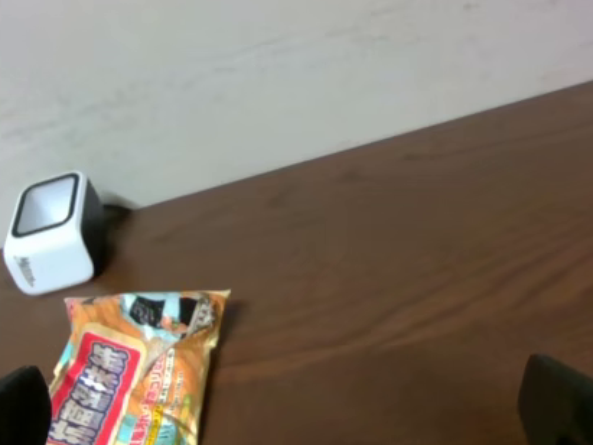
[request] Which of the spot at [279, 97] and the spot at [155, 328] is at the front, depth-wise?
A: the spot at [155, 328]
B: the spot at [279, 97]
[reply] A
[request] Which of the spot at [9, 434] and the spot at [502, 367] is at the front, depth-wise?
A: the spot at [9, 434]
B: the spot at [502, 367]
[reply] A
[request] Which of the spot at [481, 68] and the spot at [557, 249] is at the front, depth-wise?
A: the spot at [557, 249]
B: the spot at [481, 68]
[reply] A
